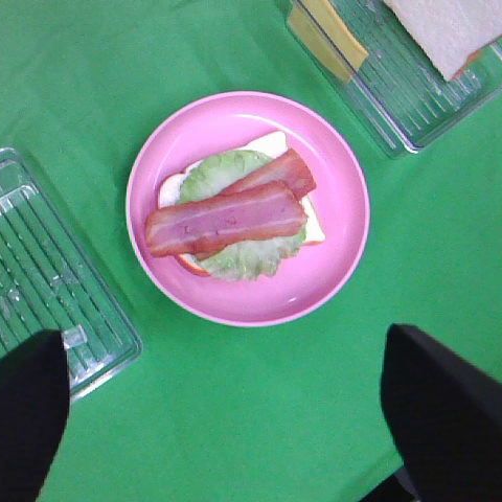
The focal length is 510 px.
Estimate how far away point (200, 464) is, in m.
0.428
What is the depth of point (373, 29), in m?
0.514
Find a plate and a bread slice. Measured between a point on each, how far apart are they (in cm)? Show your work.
Plate: pixel (220, 122), depth ≈ 46.5 cm
Bread slice: pixel (450, 28), depth ≈ 47.4 cm
Gap across the image ≈ 22.7 cm
Depth gap = 47.4 - 46.5 = 0.9 cm
Distance = √(gap across the image² + depth gap²) = √(22.7² + 0.9²) = 22.7 cm
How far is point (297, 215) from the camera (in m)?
0.440
